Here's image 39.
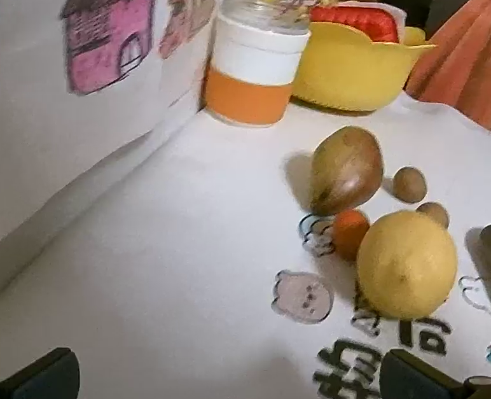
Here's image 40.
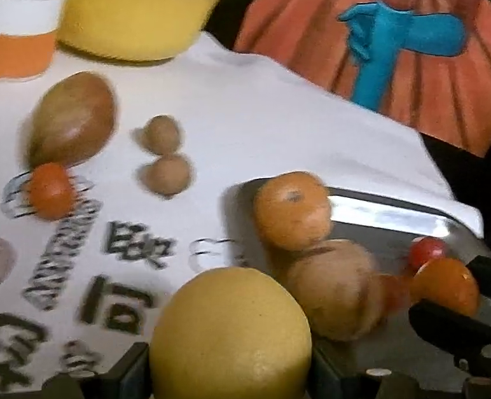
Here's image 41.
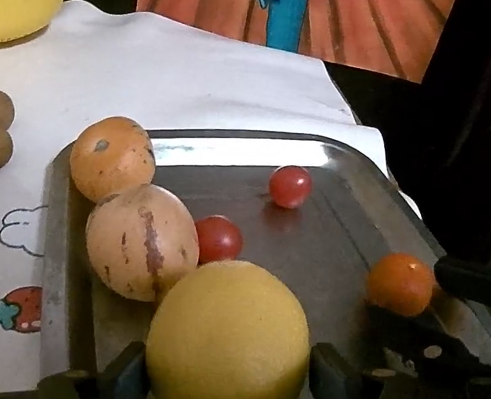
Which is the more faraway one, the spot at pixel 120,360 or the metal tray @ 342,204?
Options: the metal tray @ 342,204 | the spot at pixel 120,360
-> the metal tray @ 342,204
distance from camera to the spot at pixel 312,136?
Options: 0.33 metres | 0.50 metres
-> 0.33 metres
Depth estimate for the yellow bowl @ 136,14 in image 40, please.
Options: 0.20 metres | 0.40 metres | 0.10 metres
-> 0.40 metres
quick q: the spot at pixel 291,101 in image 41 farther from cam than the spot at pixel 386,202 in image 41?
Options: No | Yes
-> Yes
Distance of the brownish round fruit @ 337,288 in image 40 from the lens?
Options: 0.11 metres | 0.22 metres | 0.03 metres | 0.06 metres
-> 0.22 metres
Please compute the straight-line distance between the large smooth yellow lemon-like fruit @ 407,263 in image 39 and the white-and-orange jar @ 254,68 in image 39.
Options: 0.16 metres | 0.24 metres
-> 0.24 metres
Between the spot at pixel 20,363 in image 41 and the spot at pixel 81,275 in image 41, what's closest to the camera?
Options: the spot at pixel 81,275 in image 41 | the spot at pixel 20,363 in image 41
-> the spot at pixel 20,363 in image 41
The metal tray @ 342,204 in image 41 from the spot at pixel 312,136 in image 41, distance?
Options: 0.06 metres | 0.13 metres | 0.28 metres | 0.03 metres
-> 0.06 metres
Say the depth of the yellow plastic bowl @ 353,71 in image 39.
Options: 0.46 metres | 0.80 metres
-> 0.46 metres
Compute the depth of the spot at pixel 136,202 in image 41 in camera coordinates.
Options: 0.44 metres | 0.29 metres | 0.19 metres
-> 0.19 metres
